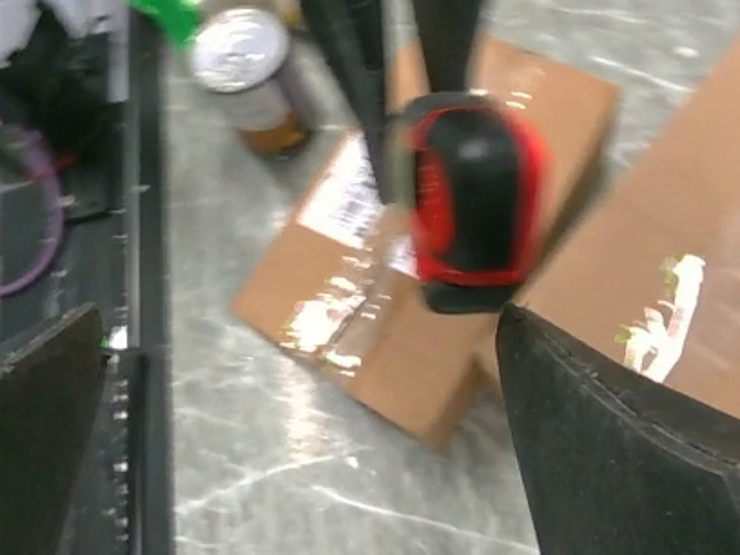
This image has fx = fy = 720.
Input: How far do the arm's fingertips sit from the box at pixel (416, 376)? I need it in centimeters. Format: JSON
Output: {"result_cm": 27.2}
